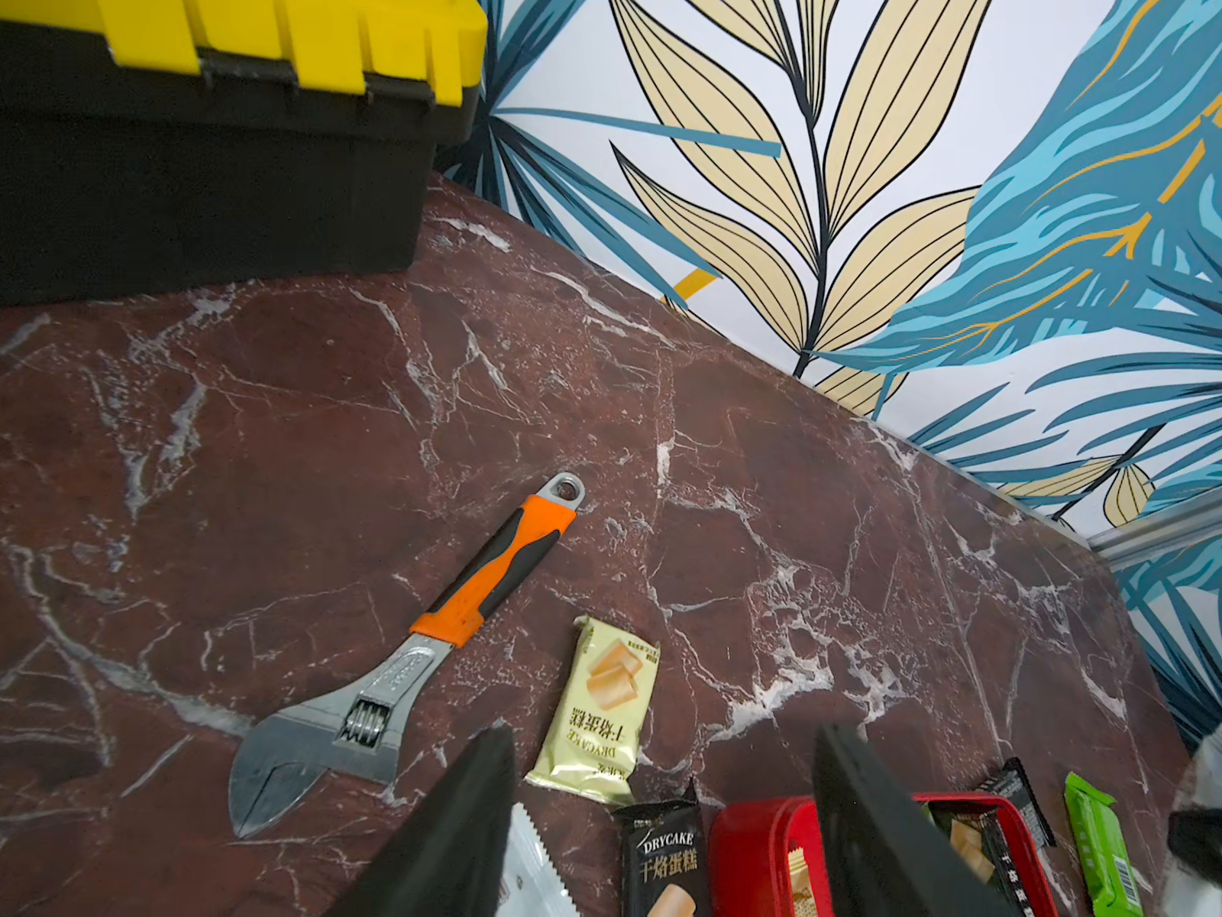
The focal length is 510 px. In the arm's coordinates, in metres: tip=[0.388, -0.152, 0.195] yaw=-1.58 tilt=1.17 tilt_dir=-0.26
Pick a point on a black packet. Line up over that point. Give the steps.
Black packet: at (661, 826)
Going straight down, the gripper lands at: (444, 809)
Offset right in the image ≈ 0.093 m
Offset up in the image ≈ -0.004 m
Image right, in the arm's axes = (cos(yaw), sin(yaw)) = (cos(-1.58), sin(-1.58)) = (-0.009, -1.000)
Image up, in the arm's axes = (-sin(yaw), cos(yaw)) = (1.000, -0.009)
Move = offset right × image right + offset up × image up = 0.093 × (-0.009, -1.000) + (-0.004) × (1.000, -0.009) = (-0.005, -0.093) m
Target = tip + move = (0.388, -0.152) + (-0.005, -0.093) = (0.383, -0.245) m
Length of the move = √((-0.005)² + (-0.093)²) = 0.093 m
Lined up before moving (within 0.02 m)? 0.093 ≥ 0.02, so no
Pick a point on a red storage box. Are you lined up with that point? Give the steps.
Red storage box: at (758, 832)
Going straight down, the gripper lands at: (444, 809)
Offset right in the image ≈ 0.131 m
Offset up in the image ≈ -0.007 m
Image right, in the arm's axes = (cos(yaw), sin(yaw)) = (cos(-1.58), sin(-1.58)) = (-0.009, -1.000)
Image up, in the arm's axes = (-sin(yaw), cos(yaw)) = (1.000, -0.009)
Move = offset right × image right + offset up × image up = 0.131 × (-0.009, -1.000) + (-0.007) × (1.000, -0.009) = (-0.008, -0.131) m
Target = tip + move = (0.388, -0.152) + (-0.008, -0.131) = (0.380, -0.283) m
Length of the move = √((-0.008)² + (-0.131)²) = 0.131 m
Lined up (within 0.02 m)? 0.131 ≥ 0.02, so no
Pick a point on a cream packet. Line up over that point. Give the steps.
Cream packet: at (589, 750)
Going straight down, the gripper lands at: (444, 809)
Offset right in the image ≈ 0.058 m
Offset up in the image ≈ 0.024 m
Image right, in the arm's axes = (cos(yaw), sin(yaw)) = (cos(-1.58), sin(-1.58)) = (-0.009, -1.000)
Image up, in the arm's axes = (-sin(yaw), cos(yaw)) = (1.000, -0.009)
Move = offset right × image right + offset up × image up = 0.058 × (-0.009, -1.000) + 0.024 × (1.000, -0.009) = (0.023, -0.058) m
Target = tip + move = (0.388, -0.152) + (0.023, -0.058) = (0.411, -0.210) m
Length of the move = √(0.023² + (-0.058)²) = 0.062 m
Lined up before moving (within 0.02 m)? 0.062 ≥ 0.02, so no
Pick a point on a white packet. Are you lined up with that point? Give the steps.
White packet: at (538, 886)
Going straight down, the gripper lands at: (444, 809)
Offset right in the image ≈ 0.041 m
Offset up in the image ≈ -0.025 m
Image right, in the arm's axes = (cos(yaw), sin(yaw)) = (cos(-1.58), sin(-1.58)) = (-0.009, -1.000)
Image up, in the arm's axes = (-sin(yaw), cos(yaw)) = (1.000, -0.009)
Move = offset right × image right + offset up × image up = 0.041 × (-0.009, -1.000) + (-0.025) × (1.000, -0.009) = (-0.025, -0.041) m
Target = tip + move = (0.388, -0.152) + (-0.025, -0.041) = (0.363, -0.193) m
Length of the move = √((-0.025)² + (-0.041)²) = 0.048 m
Lined up (within 0.02 m)? 0.048 ≥ 0.02, so no
